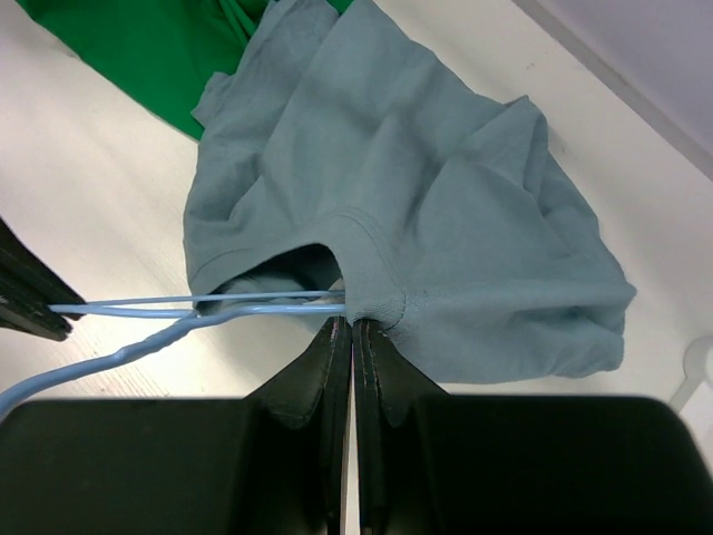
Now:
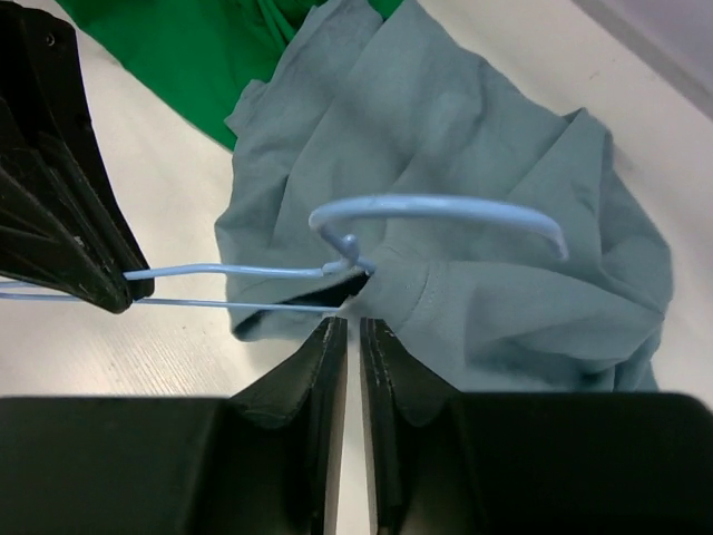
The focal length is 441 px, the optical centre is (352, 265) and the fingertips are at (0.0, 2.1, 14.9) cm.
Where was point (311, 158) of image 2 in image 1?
[278, 145]
